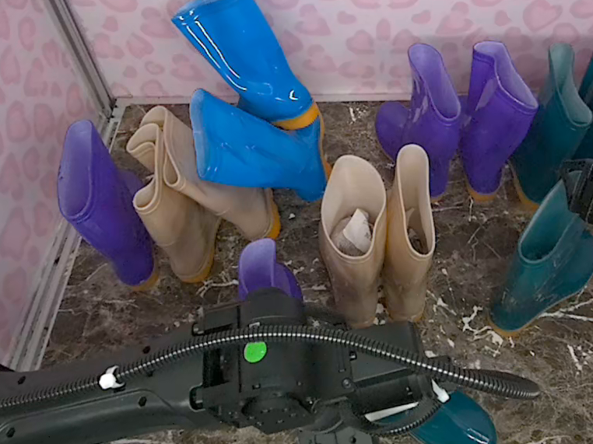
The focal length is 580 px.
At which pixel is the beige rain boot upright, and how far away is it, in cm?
(409, 246), 70.3 cm
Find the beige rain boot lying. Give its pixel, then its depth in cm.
(355, 197), 83.4 cm
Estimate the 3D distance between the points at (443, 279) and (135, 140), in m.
0.532
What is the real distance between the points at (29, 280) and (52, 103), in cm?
32.5
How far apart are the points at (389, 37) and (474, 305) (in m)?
0.537
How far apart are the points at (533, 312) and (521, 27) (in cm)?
55.3
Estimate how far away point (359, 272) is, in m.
0.734
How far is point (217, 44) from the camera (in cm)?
100.7
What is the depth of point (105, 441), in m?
0.398
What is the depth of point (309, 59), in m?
1.208
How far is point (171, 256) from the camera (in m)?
0.904
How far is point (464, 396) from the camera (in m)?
0.840
